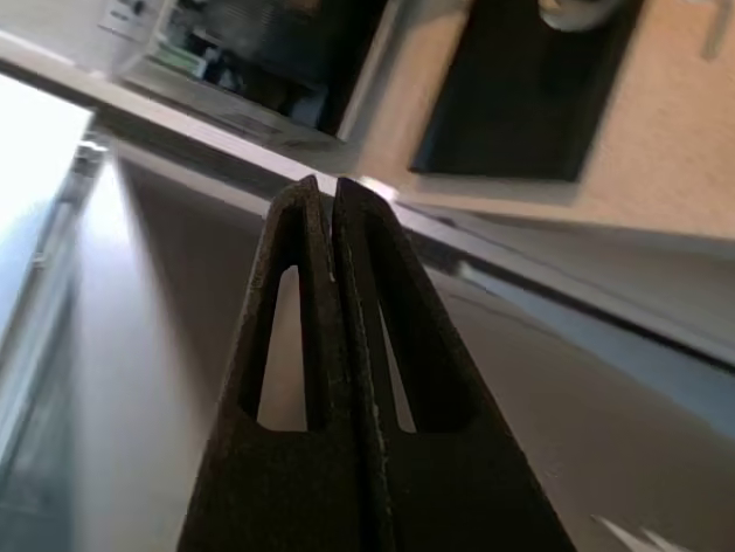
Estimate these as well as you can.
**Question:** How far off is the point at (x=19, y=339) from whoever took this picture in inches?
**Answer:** From where the picture was taken, the point at (x=19, y=339) is about 24.0 inches away.

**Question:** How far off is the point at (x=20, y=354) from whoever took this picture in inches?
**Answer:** From where the picture was taken, the point at (x=20, y=354) is about 24.0 inches away.

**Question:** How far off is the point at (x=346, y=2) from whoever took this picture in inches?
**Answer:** From where the picture was taken, the point at (x=346, y=2) is about 37.3 inches away.

